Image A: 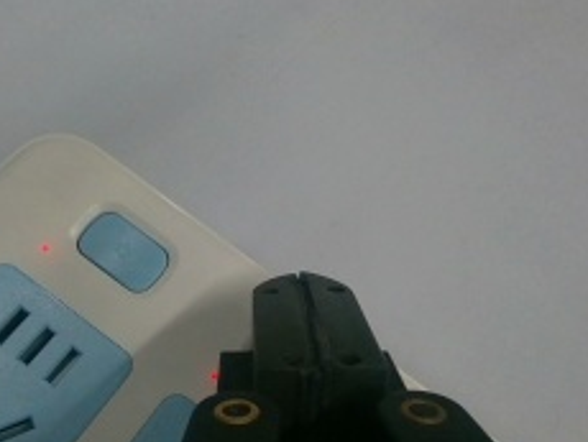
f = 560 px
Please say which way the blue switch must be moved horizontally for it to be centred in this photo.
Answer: right
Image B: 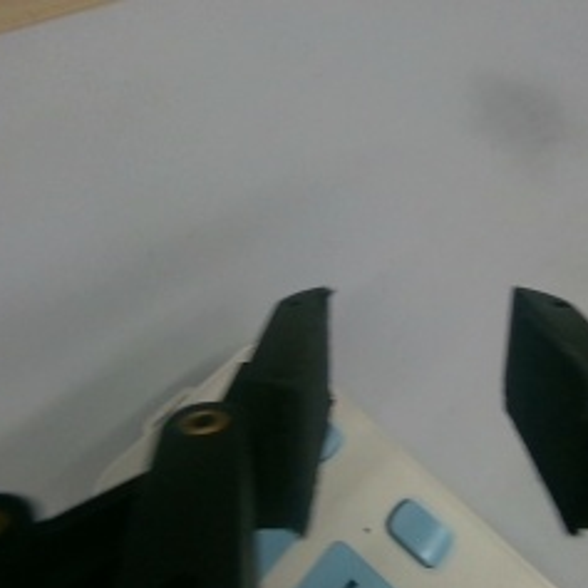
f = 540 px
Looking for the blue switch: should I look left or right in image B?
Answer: right
